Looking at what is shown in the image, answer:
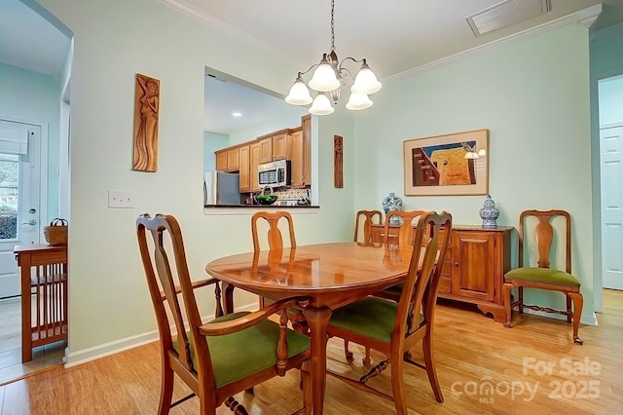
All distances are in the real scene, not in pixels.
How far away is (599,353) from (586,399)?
0.76 metres

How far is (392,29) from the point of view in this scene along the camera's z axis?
9.41ft

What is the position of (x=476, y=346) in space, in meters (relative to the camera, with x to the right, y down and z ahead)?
(1.23, 1.03, 2.24)

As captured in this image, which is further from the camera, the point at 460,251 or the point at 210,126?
the point at 210,126

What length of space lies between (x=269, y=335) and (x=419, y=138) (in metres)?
3.16

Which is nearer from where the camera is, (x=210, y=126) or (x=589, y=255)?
(x=589, y=255)

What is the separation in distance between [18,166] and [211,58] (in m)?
2.89

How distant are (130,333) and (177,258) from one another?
1766mm

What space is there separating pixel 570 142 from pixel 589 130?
16 centimetres

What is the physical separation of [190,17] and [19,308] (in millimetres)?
3403

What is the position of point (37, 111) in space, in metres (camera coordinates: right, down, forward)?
(-3.36, -1.18, 3.70)

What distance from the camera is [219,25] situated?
2.75 metres

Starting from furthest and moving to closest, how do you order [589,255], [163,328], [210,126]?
1. [210,126]
2. [589,255]
3. [163,328]

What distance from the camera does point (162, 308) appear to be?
121cm

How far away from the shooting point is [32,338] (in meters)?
2.07

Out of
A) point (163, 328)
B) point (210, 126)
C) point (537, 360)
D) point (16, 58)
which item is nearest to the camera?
point (163, 328)

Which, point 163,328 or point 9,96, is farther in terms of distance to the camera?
point 9,96

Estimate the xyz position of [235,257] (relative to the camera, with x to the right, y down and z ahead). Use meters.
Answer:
(-0.46, 0.30, 1.81)

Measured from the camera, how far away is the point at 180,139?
8.27 ft

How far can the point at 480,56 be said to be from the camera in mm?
3262

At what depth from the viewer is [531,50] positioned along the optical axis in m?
2.97

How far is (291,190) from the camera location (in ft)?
16.6

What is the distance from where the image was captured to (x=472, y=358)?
6.77 ft
